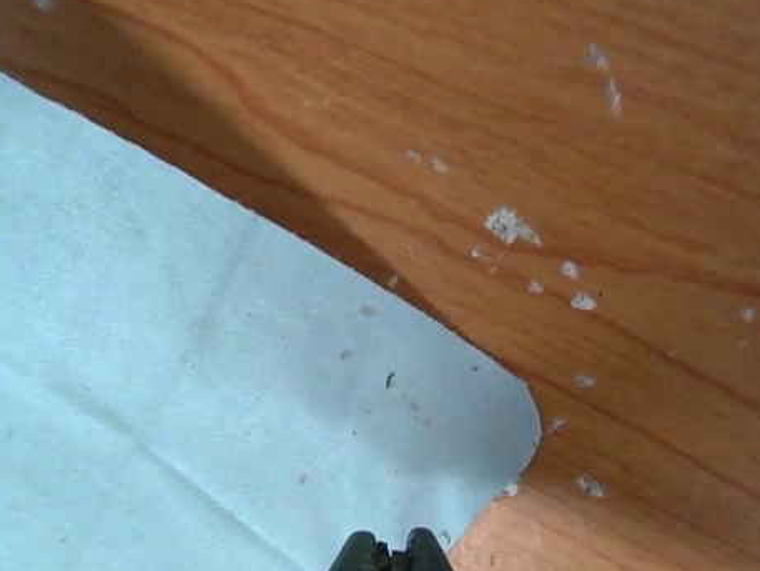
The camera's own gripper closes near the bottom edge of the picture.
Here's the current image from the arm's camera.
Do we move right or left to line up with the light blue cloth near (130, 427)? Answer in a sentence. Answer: For alignment with the light blue cloth, the direction of travel is left.
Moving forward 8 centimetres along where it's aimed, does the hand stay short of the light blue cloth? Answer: nope
